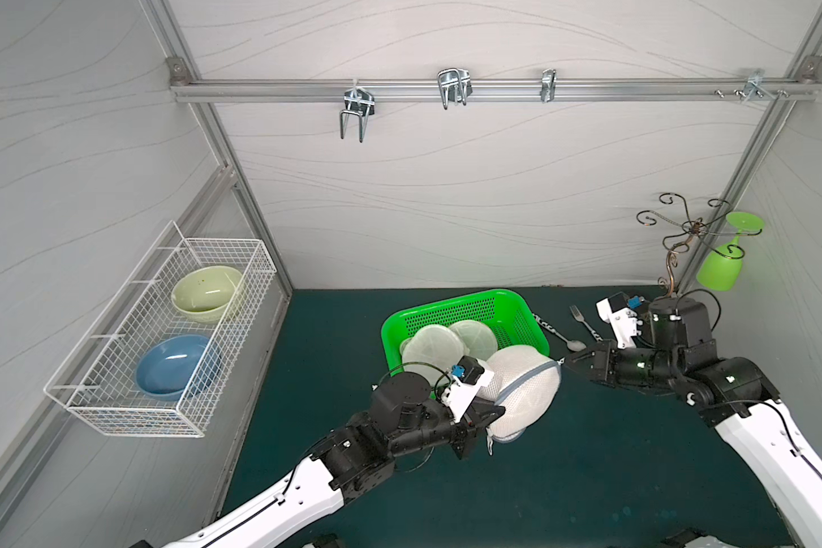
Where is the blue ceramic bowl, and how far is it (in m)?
(163, 370), 0.658 m
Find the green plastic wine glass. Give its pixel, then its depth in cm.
(721, 269), 97.2 cm
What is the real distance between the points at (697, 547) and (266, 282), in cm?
87.0
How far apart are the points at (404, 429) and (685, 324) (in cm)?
38.3
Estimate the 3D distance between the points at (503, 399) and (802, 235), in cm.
70.0
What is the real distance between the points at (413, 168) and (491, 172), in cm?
18.3
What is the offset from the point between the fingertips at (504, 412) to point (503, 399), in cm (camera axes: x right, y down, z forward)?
-0.3, -2.4, -1.7
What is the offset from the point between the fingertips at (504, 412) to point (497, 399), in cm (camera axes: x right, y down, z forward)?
-1.2, -2.5, -1.5
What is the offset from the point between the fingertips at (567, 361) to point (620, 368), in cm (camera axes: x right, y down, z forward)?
5.6, 0.3, -9.6
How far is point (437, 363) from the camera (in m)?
1.026
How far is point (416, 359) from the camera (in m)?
1.035
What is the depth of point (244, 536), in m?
0.440
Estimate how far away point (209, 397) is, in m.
0.623
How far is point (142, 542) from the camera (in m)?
0.420
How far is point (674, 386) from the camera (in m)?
0.525
